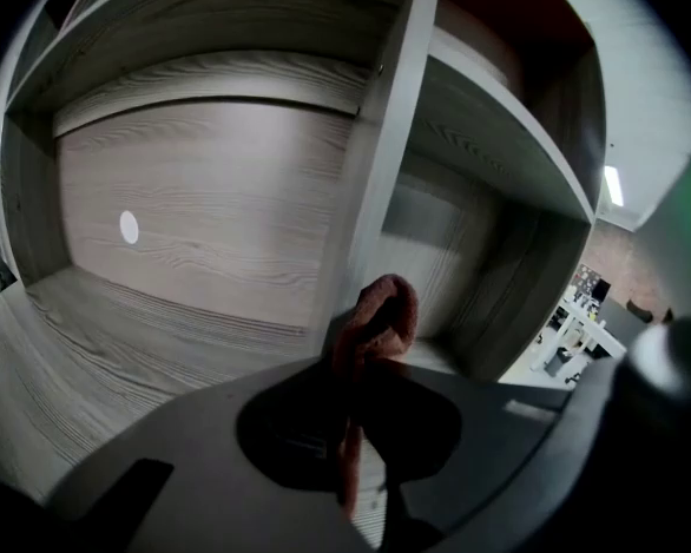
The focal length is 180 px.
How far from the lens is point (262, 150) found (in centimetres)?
14.6

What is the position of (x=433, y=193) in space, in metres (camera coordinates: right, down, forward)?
(0.108, -0.100, 0.194)

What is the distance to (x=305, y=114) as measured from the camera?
135mm

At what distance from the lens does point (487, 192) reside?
198 millimetres

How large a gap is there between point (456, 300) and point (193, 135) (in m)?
0.43

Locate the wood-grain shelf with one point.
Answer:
[100, 356]

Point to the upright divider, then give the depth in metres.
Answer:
[379,166], 0.057 metres

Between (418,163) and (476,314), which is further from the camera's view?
(476,314)

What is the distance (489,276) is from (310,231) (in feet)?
0.90

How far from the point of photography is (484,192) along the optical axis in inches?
7.78

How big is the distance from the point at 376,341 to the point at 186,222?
0.789 feet

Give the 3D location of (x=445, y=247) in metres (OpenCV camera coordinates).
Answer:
(0.139, -0.040, 0.229)

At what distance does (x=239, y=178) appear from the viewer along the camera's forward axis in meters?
0.15

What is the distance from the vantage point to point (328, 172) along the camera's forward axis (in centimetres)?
16.6

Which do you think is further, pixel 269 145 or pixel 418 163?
pixel 418 163

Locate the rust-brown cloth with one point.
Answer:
[379, 317]

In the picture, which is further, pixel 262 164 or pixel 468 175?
pixel 468 175

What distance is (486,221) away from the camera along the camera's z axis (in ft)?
0.71

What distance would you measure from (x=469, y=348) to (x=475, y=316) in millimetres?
53

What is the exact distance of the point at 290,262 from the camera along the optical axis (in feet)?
0.68
